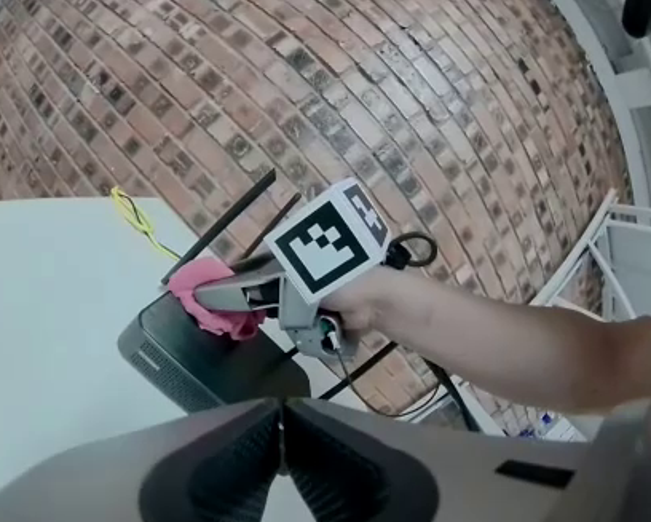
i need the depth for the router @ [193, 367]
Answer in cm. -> 18.4 cm
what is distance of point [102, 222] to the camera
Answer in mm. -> 250 mm
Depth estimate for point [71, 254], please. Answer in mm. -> 172 mm
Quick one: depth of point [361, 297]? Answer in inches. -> 8.3 in
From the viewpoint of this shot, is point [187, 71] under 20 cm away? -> Nope
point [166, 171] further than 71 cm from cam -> Nope
